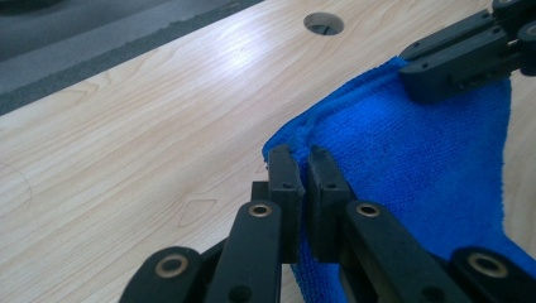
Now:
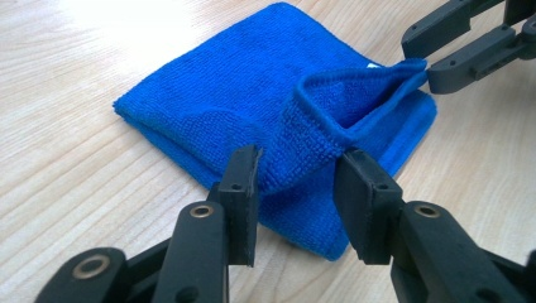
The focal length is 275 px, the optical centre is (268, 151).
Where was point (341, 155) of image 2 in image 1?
on the gripper
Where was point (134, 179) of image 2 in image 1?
out of view
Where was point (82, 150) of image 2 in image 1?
out of view
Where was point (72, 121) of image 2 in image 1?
out of view
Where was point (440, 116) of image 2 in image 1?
out of view
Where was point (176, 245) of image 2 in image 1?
on the gripper
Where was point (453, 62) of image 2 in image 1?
moved
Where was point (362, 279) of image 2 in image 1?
out of view
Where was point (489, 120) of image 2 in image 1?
out of view
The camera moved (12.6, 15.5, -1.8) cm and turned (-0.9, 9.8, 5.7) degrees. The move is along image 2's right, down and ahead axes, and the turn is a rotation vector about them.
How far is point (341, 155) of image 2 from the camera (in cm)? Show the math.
In image 1: it moves with the camera, so can't triangulate
Estimated depth ≈ 9.0 cm
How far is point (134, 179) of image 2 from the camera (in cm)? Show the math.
In image 1: out of view, so can't triangulate
Estimated depth ≈ 14.4 cm
